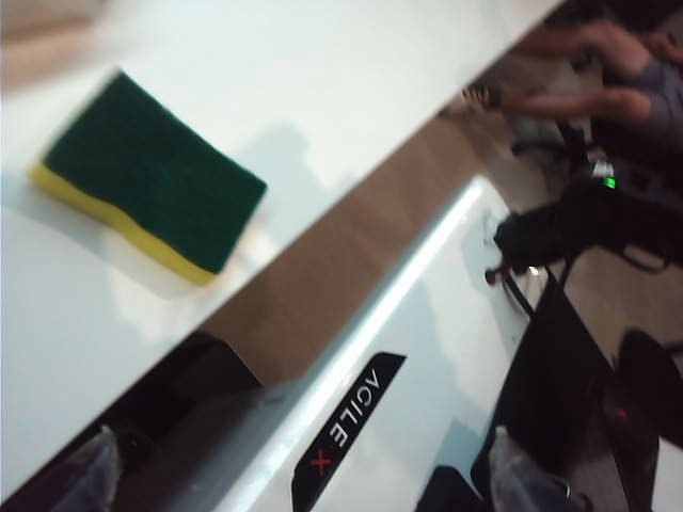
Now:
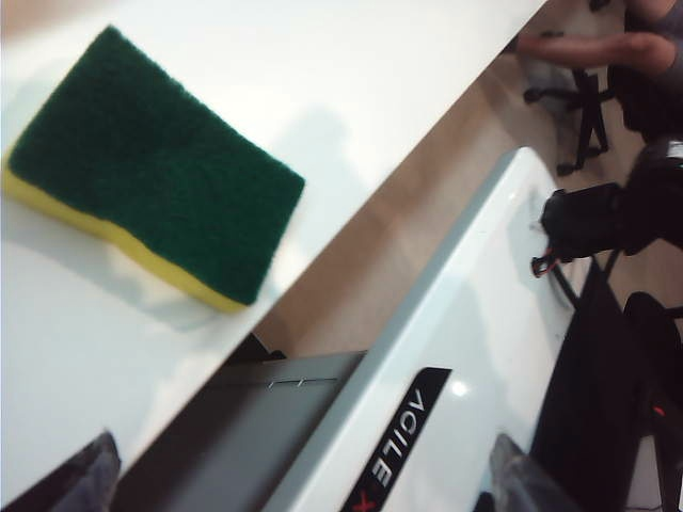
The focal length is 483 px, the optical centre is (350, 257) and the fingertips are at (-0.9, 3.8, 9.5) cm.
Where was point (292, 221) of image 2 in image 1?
[257, 215]
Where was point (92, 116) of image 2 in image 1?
[105, 132]
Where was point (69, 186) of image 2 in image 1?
[85, 176]
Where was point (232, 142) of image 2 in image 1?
[209, 154]
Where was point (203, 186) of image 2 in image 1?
[185, 185]
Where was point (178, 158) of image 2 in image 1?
[167, 164]
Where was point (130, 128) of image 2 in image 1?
[132, 142]
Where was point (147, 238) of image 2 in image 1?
[139, 218]
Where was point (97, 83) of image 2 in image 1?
[110, 110]
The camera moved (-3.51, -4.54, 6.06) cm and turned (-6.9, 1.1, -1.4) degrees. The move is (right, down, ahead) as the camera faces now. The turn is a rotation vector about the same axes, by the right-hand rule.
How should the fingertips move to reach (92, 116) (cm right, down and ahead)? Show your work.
Same point in image 1: (105, 132)
Lens distortion: small
With the camera's turn undone = (105, 132) rotated by (6.9, -1.1, 1.4) degrees = (87, 59)
Parallax in y = 59 - 116 = -57 px
Pixels from centre = 59 - 257 = -198 px
Depth = (focal length * move down - pixels from centre * move ahead) / parallax = (483 * (-4.54) - (-198) * 6.06) / (-57) = (-2192.82 - (-1199.88)) / (-57) = -992.94 / (-57) = 17.4 cm
Right of the camera = (x - centre x) * depth / focal length = (92 - 350) * 17.4 / 483 = -9.3 cm
Down from the camera = (y - centre y) * depth / focal length = (116 - 257) * 17.4 / 483 = -5.1 cm
Offset = (right, down, depth) - fingertips = (-9.3, -5.1, 17.4) - (-0.9, 3.8, 9.5) = (-8.4, -8.9, 7.9) cm
Between the fingers? no
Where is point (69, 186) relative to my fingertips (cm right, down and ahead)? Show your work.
Same point in image 1: (85, 176)
Lens distortion: small
With the camera's turn undone = (85, 176) rotated by (6.9, -1.1, 1.4) degrees = (68, 106)
Parallax in y = 106 - 186 = -80 px
Pixels from centre = 106 - 257 = -151 px
Depth = (focal length * move down - pixels from centre * move ahead) / parallax = (483 * (-4.54) - (-151) * 6.06) / (-80) = (-2192.82 - (-915.06)) / (-80) = -1277.76 / (-80) = 16.0 cm
Right of the camera = (x - centre x) * depth / focal length = (69 - 350) * 16.0 / 483 = -9.3 cm
Down from the camera = (y - centre y) * depth / focal length = (186 - 257) * 16.0 / 483 = -2.4 cm
Offset = (right, down, depth) - fingertips = (-9.3, -2.4, 16.0) - (-0.9, 3.8, 9.5) = (-8.4, -6.2, 6.5) cm
Between the fingers? no
